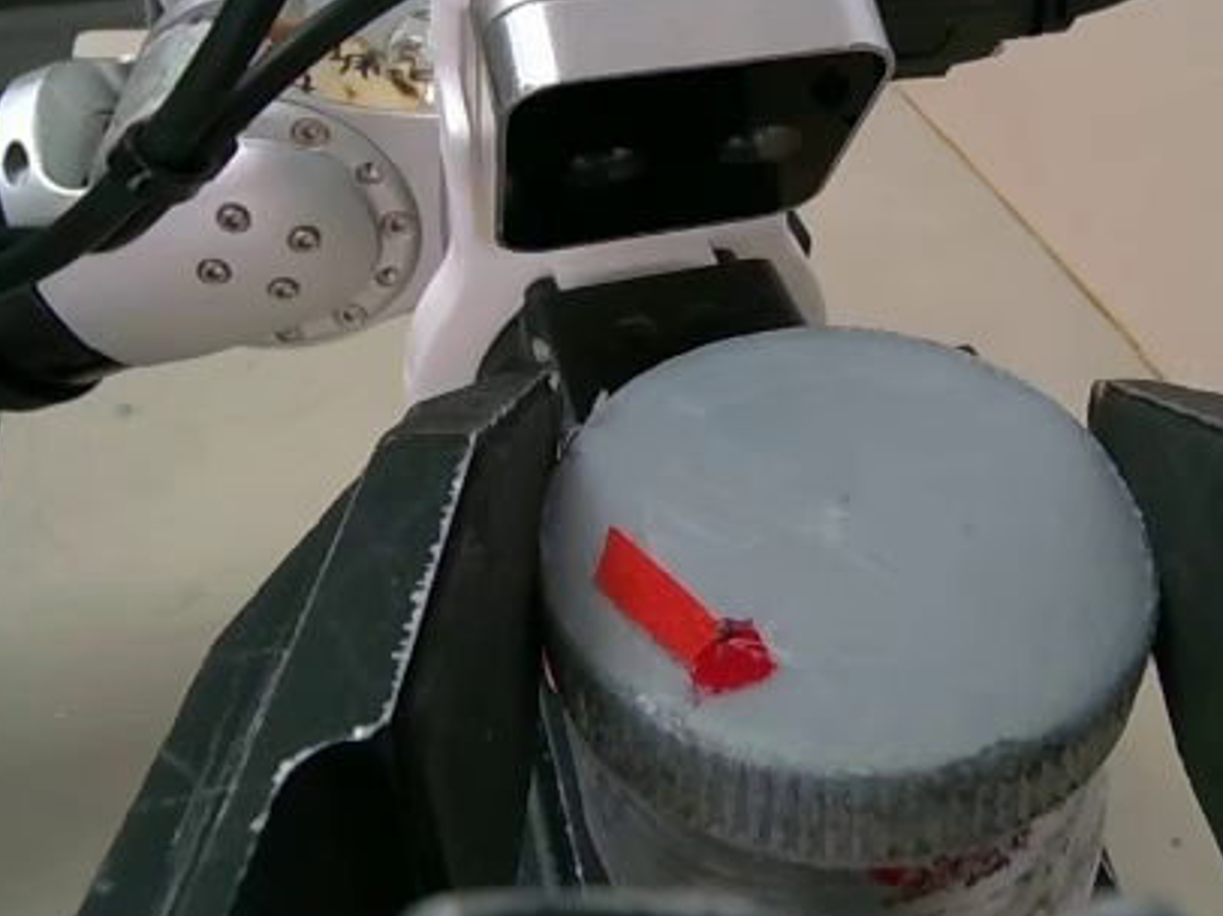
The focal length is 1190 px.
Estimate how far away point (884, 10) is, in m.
0.145
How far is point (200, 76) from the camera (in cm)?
13.6
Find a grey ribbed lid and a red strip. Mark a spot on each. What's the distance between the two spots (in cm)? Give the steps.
Grey ribbed lid: at (929, 546), depth ≈ 8.6 cm
Red strip: at (724, 652), depth ≈ 8.0 cm
Difference in the image plane ≈ 1.6 cm
Depth difference = 8.6 − 8.0 = 0.6 cm
Straight-line distance = √(difference in the image plane² + depth difference²) = √(1.6² + 0.6²) = 1.7 cm
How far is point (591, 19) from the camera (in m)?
0.117
